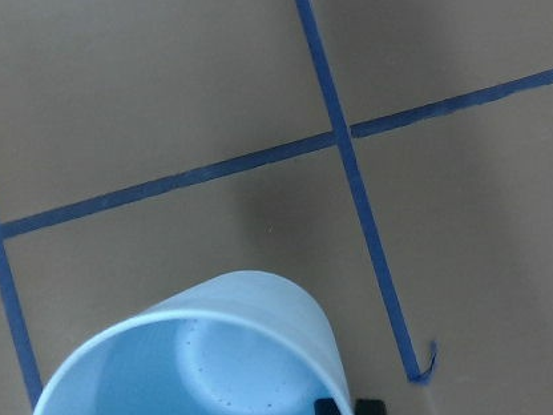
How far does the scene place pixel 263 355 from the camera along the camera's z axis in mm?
222

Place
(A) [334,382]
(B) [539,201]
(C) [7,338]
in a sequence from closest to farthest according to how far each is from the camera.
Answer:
(A) [334,382]
(C) [7,338]
(B) [539,201]

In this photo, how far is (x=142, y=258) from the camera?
16.32 inches

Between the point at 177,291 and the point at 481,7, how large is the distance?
0.30 m

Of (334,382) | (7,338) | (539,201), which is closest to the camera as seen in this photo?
(334,382)

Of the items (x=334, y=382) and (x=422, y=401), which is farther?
(x=422, y=401)

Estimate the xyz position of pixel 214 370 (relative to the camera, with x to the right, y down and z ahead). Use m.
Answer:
(-0.022, 0.058, 0.221)

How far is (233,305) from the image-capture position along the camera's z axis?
6.44 inches

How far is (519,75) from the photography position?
0.44 m

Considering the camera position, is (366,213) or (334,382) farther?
(366,213)

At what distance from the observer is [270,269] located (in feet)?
1.37

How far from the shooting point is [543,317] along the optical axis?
426mm

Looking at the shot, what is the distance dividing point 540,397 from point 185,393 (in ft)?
1.01

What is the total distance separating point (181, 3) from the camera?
0.43m

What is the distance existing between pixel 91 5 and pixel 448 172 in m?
0.27

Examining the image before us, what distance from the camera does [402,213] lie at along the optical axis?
428 millimetres

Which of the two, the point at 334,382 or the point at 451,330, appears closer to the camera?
the point at 334,382

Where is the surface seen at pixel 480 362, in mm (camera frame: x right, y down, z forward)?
(142, 108, 421)

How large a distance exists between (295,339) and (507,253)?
1.054ft

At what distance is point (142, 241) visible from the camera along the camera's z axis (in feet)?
1.36

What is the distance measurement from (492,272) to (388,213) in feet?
0.28

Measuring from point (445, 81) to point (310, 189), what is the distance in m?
0.13

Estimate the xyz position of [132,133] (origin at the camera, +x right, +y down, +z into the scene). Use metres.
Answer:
(-0.097, -0.050, 0.422)
